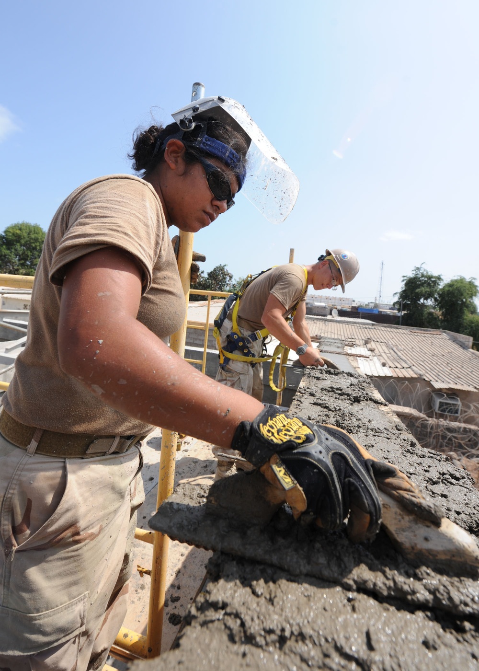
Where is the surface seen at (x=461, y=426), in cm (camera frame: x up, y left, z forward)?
(-215, -526, 772)

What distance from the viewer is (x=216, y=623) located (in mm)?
786

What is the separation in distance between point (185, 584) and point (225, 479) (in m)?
2.21

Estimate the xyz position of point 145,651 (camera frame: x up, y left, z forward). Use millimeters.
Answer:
(-1835, 548, 1895)

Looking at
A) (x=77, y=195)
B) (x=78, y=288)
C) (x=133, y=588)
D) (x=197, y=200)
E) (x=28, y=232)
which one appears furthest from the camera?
(x=28, y=232)

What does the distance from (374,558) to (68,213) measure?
4.64 feet

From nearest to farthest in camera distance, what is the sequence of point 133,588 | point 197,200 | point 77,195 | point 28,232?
point 77,195
point 197,200
point 133,588
point 28,232

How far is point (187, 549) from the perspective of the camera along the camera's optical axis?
3055 mm

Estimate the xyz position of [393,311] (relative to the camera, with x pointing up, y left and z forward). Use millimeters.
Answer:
(4286, -27200, 57688)

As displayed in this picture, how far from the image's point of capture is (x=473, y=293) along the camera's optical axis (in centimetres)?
3916

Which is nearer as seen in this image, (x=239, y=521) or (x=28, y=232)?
(x=239, y=521)

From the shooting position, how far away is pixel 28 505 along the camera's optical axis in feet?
3.53

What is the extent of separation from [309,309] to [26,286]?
141 feet

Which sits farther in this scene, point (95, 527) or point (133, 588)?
point (133, 588)

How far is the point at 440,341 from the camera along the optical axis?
61.5ft

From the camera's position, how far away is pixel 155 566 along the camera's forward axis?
1.89 m

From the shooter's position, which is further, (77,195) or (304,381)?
(304,381)

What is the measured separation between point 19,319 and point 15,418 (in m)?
8.98

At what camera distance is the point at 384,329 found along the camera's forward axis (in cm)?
2070

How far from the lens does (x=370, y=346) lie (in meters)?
15.3

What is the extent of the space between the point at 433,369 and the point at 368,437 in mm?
13596

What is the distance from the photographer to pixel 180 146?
136cm

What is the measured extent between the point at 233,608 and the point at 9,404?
3.35ft
